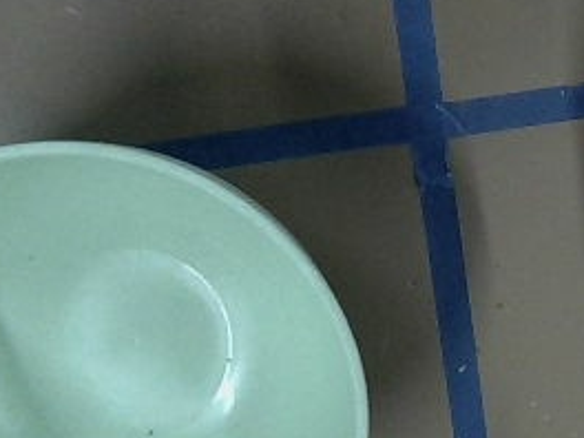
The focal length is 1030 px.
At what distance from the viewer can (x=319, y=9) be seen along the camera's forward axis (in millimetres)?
279

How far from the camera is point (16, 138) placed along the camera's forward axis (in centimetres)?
29.7

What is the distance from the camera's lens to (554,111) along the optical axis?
0.916ft

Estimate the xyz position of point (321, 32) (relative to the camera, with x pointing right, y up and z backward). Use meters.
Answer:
(0.008, 0.051, -0.281)

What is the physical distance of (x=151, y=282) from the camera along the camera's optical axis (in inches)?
11.59

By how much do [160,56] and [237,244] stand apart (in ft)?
0.194

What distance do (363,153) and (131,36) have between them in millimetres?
70

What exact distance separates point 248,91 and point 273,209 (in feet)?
0.110

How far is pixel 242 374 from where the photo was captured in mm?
296

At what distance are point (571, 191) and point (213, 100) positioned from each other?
10.3cm

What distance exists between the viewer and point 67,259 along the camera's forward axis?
0.295 metres

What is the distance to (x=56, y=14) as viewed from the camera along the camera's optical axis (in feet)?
0.941

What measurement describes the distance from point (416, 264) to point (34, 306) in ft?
0.356

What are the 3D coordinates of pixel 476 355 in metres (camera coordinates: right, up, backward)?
(0.054, -0.040, -0.298)

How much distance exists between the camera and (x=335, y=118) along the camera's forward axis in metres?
0.286

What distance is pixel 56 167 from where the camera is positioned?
0.248 m

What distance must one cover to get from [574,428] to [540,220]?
6.6cm

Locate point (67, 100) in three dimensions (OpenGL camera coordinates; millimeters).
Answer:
(-60, 32, -292)
